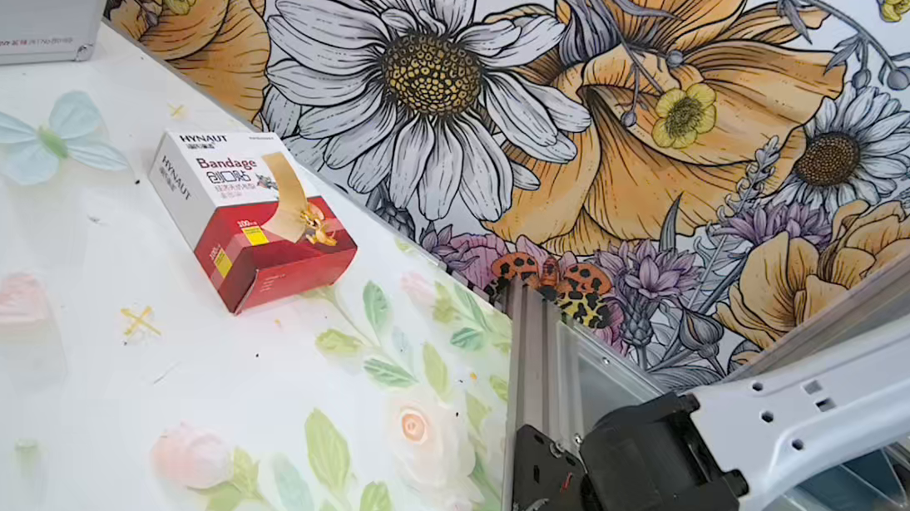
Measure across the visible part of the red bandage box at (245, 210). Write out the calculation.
True span ≈ 10.9 cm
Edge pixels: (188, 247), (304, 174)
Span in the image = sqrt((304 - 188)^2 + (247 - 174)^2) = 137 px
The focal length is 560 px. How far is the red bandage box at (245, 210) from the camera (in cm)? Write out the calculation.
Depth = focal length * true span / span in the image = 560 * 10.9 / 137 = 44.6 cm
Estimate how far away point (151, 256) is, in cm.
39.3
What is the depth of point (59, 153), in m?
0.407
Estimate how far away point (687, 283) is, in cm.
64.0
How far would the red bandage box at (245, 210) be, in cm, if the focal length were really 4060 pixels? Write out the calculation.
Depth = focal length * true span / span in the image = 4060 * 10.9 / 137 = 323.0 cm
